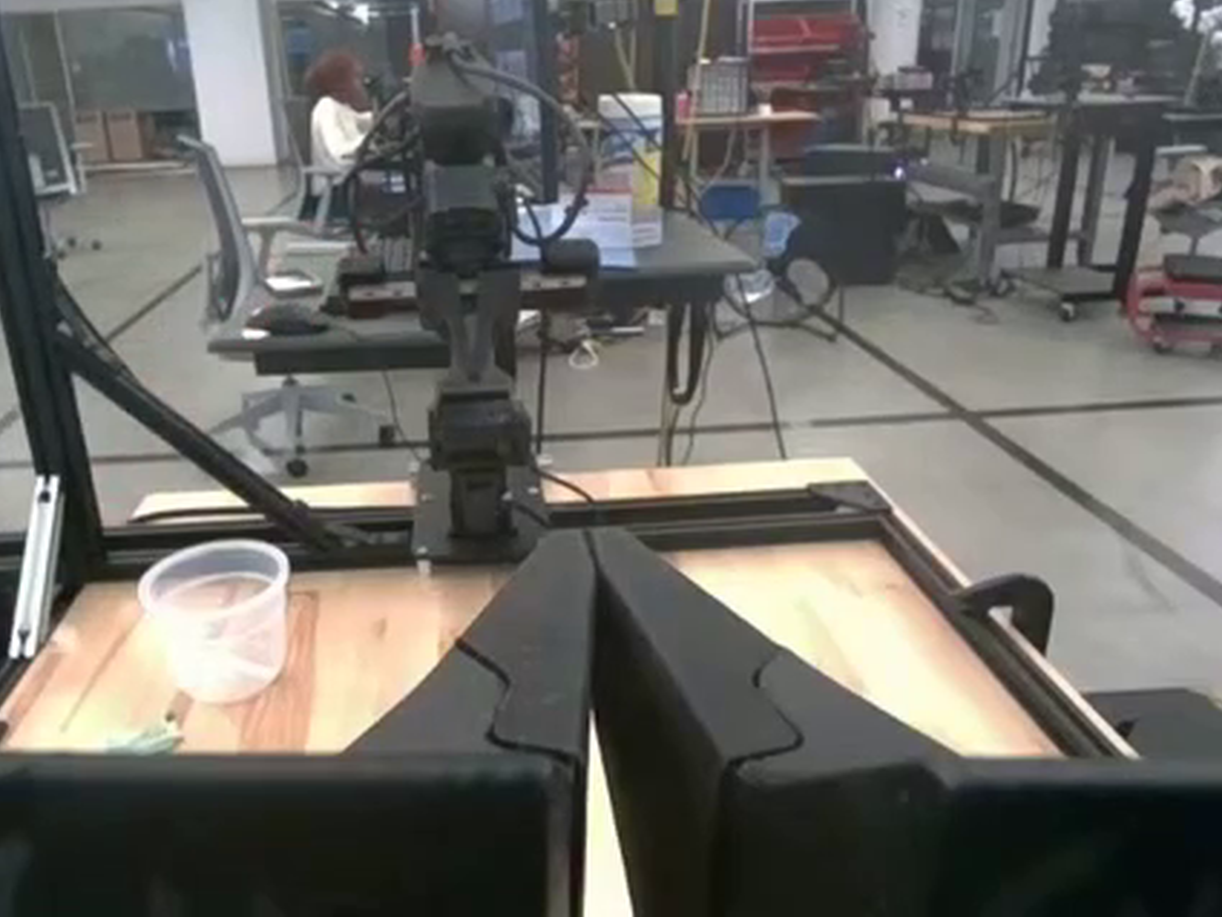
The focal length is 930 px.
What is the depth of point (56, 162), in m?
4.191
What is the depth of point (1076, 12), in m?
3.917
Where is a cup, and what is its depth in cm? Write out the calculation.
Location: (211, 590)
Edge pixels: (214, 544), (214, 702)
Apparent span = 702 - 544 = 158 px
Physical span ~ 11.4 cm
Distance from the camera = focal length * physical span / apparent span = 930 * 11.4 / 158 = 67.1 cm
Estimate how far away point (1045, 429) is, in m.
3.043
